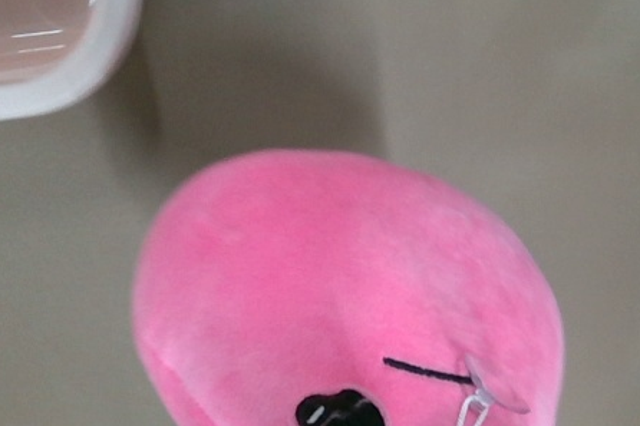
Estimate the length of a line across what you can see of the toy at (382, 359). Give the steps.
Actual span: about 15.4 cm
Opposite edges: (169, 411), (558, 318)
Span in the image = sqrt((558 - 169)^2 + (411 - 318)^2) = 400 px
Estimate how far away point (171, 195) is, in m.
0.396
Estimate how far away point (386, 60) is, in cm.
40.2
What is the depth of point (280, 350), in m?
0.190
